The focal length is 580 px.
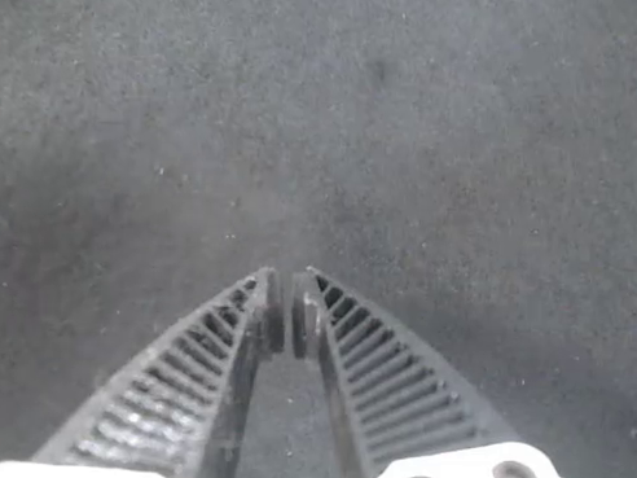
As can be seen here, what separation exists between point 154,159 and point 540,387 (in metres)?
0.122

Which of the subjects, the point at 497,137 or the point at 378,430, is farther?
the point at 497,137

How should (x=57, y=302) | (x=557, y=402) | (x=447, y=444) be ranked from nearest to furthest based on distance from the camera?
1. (x=447, y=444)
2. (x=557, y=402)
3. (x=57, y=302)

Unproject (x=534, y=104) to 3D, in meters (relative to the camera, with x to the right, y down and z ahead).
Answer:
(0.059, -0.037, 0.156)

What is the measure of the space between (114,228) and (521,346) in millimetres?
116

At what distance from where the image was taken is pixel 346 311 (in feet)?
0.398

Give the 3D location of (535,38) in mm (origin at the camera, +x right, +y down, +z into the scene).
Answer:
(61, -56, 160)

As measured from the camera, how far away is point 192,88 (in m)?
0.175

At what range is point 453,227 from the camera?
15.4cm

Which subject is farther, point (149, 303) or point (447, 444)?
point (149, 303)

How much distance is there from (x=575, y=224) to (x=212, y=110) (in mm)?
106

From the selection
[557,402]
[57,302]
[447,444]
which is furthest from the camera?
[57,302]

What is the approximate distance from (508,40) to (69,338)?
0.486 ft

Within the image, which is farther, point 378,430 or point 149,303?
point 149,303

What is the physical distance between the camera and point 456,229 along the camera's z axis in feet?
0.505

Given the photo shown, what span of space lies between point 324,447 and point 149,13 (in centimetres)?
13.8

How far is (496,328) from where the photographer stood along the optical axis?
14.7 cm

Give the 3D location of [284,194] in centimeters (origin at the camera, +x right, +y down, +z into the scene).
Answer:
(-1.0, -1.2, 16.4)

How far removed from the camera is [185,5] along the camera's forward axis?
181mm

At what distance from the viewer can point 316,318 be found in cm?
12.1

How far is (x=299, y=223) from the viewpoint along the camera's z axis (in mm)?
162

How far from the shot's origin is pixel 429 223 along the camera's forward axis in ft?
0.510
